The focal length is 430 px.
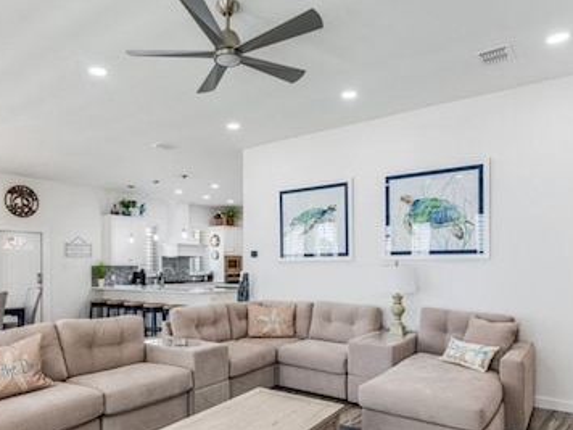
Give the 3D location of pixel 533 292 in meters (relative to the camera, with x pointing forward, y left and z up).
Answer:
(3.96, -2.19, -0.71)

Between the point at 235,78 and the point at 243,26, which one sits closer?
the point at 243,26

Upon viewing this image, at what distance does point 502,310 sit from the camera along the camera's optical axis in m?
4.08

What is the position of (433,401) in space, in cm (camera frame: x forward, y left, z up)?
(275, -94, -121)

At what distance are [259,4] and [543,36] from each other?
6.66 ft

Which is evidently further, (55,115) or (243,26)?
(55,115)

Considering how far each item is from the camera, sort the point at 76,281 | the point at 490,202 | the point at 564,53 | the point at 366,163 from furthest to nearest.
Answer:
1. the point at 76,281
2. the point at 366,163
3. the point at 490,202
4. the point at 564,53

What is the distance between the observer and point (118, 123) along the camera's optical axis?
4935 mm

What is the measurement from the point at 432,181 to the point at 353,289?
1450 mm

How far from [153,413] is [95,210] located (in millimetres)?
6498

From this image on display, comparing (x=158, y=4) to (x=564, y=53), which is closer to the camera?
(x=158, y=4)

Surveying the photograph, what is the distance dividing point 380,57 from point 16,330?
340 centimetres

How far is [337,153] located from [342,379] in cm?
262

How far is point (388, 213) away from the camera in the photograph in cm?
483

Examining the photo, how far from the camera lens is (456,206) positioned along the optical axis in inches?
174

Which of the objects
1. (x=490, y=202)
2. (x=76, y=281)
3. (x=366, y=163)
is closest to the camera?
(x=490, y=202)

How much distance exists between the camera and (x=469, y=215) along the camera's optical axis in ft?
14.3

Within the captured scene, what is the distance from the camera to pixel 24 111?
4.50 meters

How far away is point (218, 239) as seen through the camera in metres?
10.6

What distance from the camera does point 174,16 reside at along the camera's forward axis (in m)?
2.91

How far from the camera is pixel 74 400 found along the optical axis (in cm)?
252

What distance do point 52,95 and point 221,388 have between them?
3.15 metres

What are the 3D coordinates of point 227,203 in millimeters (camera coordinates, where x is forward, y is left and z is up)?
(11230, 1552, 240)
